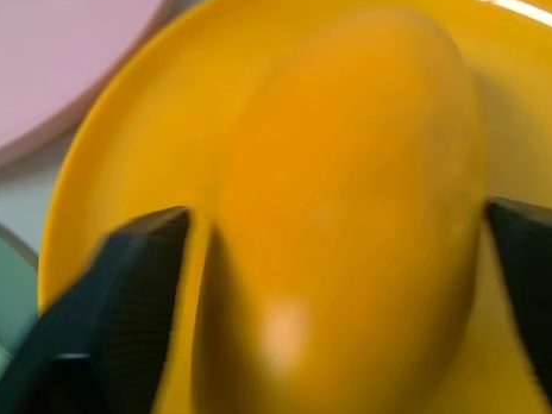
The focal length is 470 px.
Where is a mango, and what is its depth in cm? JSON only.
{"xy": [338, 280], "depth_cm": 7.8}
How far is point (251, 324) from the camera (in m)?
0.081
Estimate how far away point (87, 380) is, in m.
0.060
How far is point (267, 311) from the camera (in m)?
0.080
